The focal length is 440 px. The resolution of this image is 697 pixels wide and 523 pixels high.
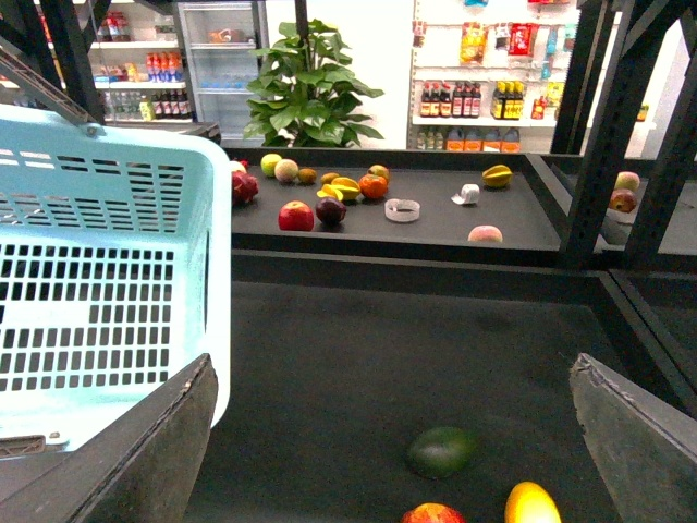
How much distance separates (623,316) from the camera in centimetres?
73.5

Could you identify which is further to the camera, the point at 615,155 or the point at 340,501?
the point at 615,155

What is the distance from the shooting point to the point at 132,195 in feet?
1.447

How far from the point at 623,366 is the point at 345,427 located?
47.1 cm

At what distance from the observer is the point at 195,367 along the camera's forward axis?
89 mm

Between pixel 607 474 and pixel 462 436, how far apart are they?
503 mm

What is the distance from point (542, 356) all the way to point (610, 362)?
110mm

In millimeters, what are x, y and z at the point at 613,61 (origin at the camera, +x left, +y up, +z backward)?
(-423, 328, -687)

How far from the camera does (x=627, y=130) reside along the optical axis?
72.8cm

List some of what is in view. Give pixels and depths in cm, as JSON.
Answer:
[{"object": "mango", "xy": [532, 506], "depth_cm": 46.9}]

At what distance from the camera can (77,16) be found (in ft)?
2.707

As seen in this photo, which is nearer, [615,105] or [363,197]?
[615,105]

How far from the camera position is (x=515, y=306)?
85.5 centimetres

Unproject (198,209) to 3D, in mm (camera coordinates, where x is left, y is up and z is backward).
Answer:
(160, 61, -460)

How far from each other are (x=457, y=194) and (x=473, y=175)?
191 mm

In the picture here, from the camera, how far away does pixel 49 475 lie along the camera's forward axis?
0.062m

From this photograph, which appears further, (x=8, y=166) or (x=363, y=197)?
(x=363, y=197)

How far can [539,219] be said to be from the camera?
3.906 ft
